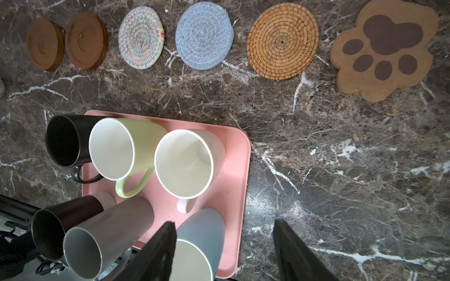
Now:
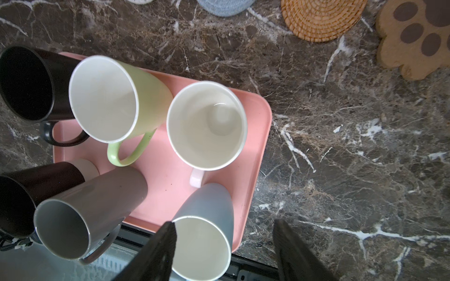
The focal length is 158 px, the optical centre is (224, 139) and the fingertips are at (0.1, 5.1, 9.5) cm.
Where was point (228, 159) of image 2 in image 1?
[202, 188]
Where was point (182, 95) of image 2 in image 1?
[164, 140]
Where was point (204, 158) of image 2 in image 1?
[186, 188]
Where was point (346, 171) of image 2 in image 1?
[330, 190]
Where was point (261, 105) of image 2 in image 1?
[240, 136]
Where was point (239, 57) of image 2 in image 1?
[219, 99]
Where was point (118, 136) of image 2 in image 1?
[122, 175]
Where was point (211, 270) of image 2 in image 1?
out of view
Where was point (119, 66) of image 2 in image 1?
[121, 123]
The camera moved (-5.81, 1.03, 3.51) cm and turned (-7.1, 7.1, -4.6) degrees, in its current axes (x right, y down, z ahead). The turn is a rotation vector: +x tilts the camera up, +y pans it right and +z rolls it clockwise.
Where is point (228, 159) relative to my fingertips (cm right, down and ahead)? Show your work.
In image 1: (202, 188)
Lens distortion: small
Without the rotation = (202, 188) rotated by (7.1, -7.1, 4.6) degrees = (179, 166)
Parallax in x = 179 - 228 = -49 px
Pixels from centre = 179 - 224 = -45 px
Depth = (focal length · move right - pixels from centre · move ahead) / parallax = (158 · (-5.81) - (-45) · 3.51) / (-49) = (-917.98 - (-157.95)) / (-49) = -760.03 / (-49) = 15.5 cm
Right of the camera ≈ 0.4 cm
Down from the camera ≈ 1.8 cm
Offset = (right, down, depth) - fingertips = (0.4, 1.8, 15.5) - (0.1, 5.1, 9.5) = (0.3, -3.3, 6.0) cm
Would the fingertips close on that exact spot? no
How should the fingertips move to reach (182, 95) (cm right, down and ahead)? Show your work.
In image 1: (164, 140)
Lens distortion: small
Without the rotation = (164, 140) rotated by (7.1, -7.1, 4.6) degrees = (141, 114)
Parallax in x = 141 - 182 = -41 px
Pixels from centre = 141 - 224 = -83 px
Depth = (focal length · move right - pixels from centre · move ahead) / parallax = (158 · (-5.81) - (-83) · 3.51) / (-41) = (-917.98 - (-291.33)) / (-41) = -626.65 / (-41) = 15.3 cm
Right of the camera ≈ -4.1 cm
Down from the camera ≈ -4.0 cm
Offset = (right, down, depth) - fingertips = (-4.1, -4.0, 15.3) - (0.1, 5.1, 9.5) = (-4.2, -9.1, 5.8) cm
Would the fingertips close on that exact spot? no
